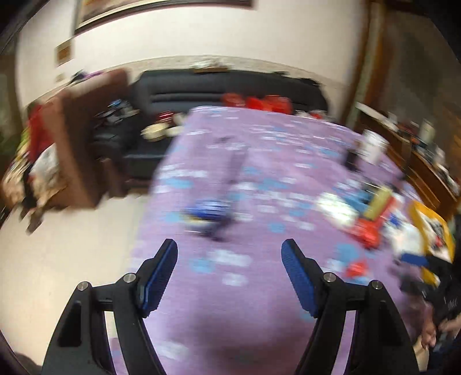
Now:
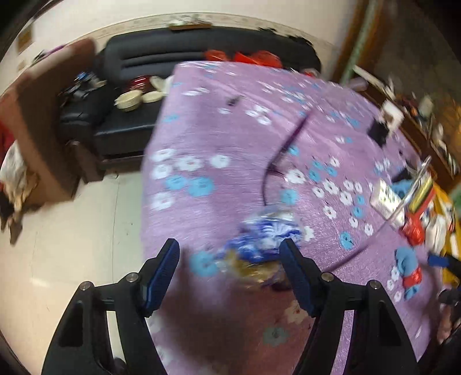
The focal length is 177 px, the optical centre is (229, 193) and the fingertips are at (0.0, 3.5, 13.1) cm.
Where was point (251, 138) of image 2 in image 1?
[222, 164]
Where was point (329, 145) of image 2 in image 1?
[288, 169]
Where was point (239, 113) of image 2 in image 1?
[221, 148]
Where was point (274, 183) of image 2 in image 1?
[231, 194]
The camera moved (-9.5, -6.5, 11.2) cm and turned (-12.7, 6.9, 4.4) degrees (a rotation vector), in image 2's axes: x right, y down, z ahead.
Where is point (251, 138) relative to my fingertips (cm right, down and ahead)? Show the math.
In image 1: (222, 164)
Lens distortion: small
With the camera's turn undone = (222, 164) rotated by (12.7, -6.9, -4.4) degrees = (195, 122)
Parallax in x = 195 - 251 = -56 px
Pixels from centre = 195 - 229 = -34 px
Depth = (focal length * move right - pixels from centre * move ahead) / parallax = (177 * (-9.5) - (-34) * 11.2) / (-56) = (-1681.5 - (-380.8)) / (-56) = -1300.7 / (-56) = 23.2 cm
Right of the camera ~ 2.9 cm
Down from the camera ~ -7.6 cm
Offset = (right, down, depth) - fingertips = (2.9, -7.6, 23.2) - (0.0, 3.5, 13.1) = (2.9, -11.1, 10.1) cm
Is that point where the fingertips would close? no
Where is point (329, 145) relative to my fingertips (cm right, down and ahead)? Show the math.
In image 1: (288, 169)
Lens distortion: too large to triangulate
Estimated depth ~ 26.6 cm
Right of the camera ~ 17.4 cm
Down from the camera ~ -8.4 cm
Offset = (right, down, depth) - fingertips = (17.4, -8.4, 26.6) - (0.0, 3.5, 13.1) = (17.4, -11.9, 13.5) cm
Is that point where the fingertips would close? no
